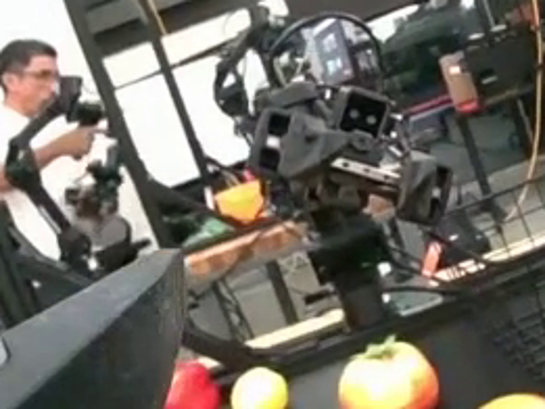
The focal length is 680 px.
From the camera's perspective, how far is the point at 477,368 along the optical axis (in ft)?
2.012

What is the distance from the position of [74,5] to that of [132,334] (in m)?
2.423

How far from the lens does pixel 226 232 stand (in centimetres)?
199.1

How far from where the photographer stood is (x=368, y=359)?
0.572 m

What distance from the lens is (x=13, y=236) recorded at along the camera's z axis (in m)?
0.785

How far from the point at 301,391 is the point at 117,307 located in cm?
66.9

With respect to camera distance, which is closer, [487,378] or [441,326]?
[487,378]

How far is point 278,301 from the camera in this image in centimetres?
298.2

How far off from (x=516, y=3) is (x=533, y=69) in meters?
0.830

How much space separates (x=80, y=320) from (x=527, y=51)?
438.9 cm

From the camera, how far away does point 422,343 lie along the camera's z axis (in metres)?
0.721

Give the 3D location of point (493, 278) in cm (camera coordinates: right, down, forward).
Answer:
(25.8, 8.6, 77.6)

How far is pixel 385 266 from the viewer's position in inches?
31.63

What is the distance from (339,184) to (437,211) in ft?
0.303

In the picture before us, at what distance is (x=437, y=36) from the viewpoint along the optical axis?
466.6 cm

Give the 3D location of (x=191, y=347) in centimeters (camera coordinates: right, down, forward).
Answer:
(-8.8, 15.8, 78.5)

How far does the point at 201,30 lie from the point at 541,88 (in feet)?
7.864

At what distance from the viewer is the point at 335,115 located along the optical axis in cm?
63.4

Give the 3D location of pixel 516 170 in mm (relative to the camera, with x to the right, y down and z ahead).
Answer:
(1628, -229, 4391)
